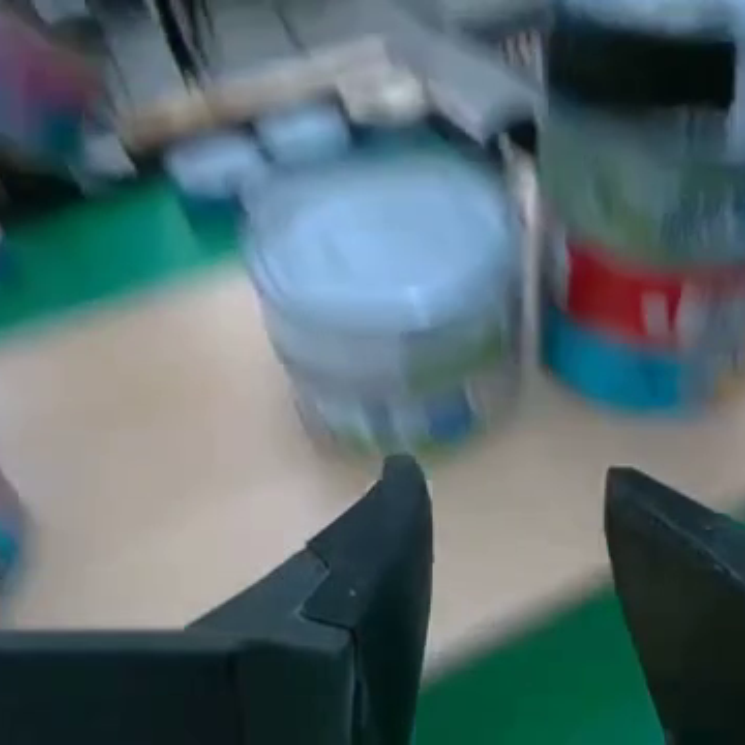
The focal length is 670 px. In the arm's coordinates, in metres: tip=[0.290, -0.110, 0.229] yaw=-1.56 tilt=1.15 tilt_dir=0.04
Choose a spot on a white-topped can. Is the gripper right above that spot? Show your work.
White-topped can: at (381, 245)
Spot straight below the gripper: (514, 690)
Offset right in the image ≈ -0.035 m
Offset up in the image ≈ 0.102 m
Image right, in the arm's axes = (cos(yaw), sin(yaw)) = (cos(-1.56), sin(-1.56)) = (0.011, -1.000)
Image up, in the arm's axes = (-sin(yaw), cos(yaw)) = (1.000, 0.011)
Move = offset right · image right + offset up · image up = -0.035 · (0.011, -1.000) + 0.102 · (1.000, 0.011) = (0.102, 0.036) m
Target = tip + move = (0.290, -0.110) + (0.102, 0.036) = (0.392, -0.074) m
Distance to move = √(0.102² + 0.036²) = 0.108 m
Lined up (within 0.02 m)? 0.108 ≥ 0.02, so no
